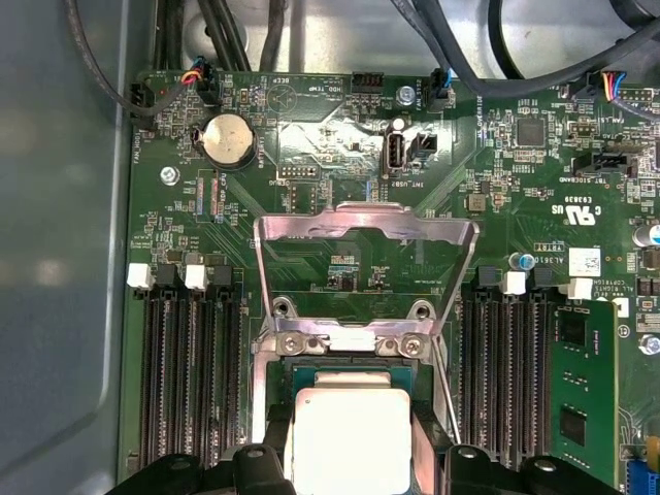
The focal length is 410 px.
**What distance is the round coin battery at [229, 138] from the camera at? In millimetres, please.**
159

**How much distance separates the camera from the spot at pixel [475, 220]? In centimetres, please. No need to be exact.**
16

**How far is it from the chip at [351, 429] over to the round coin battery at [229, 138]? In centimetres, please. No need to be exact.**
12

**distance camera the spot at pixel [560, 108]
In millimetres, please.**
167

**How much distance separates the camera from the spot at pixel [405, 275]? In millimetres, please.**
163

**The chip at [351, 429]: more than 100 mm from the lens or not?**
yes

